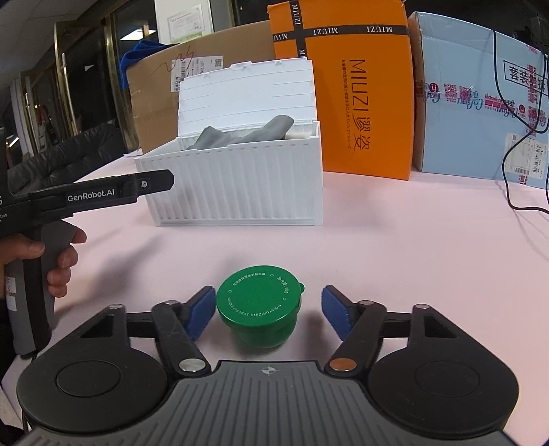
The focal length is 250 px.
what depth is the surface at (x=390, y=263) at
[A] 307 millimeters
[B] 460 millimeters
[C] 137 millimeters
[D] 205 millimeters
Answer: [D]
what depth is the surface at (x=125, y=198) at
[A] 149 millimeters
[B] 869 millimeters
[C] 482 millimeters
[D] 268 millimeters
Answer: [A]
what depth is the surface at (x=277, y=433) at
[A] 37 millimeters
[B] 23 millimeters
Answer: [A]
